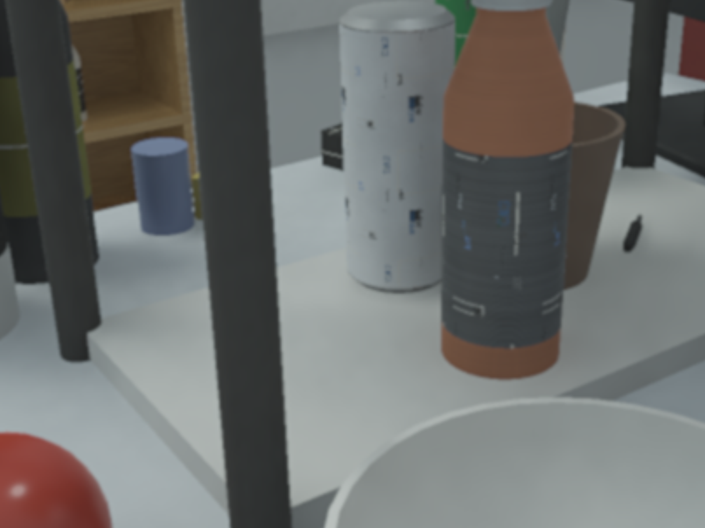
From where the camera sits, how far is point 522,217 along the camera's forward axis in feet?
1.341

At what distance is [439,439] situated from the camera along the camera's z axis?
13.58 inches

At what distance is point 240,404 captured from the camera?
328 mm

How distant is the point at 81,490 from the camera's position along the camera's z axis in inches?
12.26

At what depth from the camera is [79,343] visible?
1.594 feet

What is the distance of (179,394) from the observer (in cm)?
43.4

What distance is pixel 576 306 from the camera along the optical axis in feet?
1.633
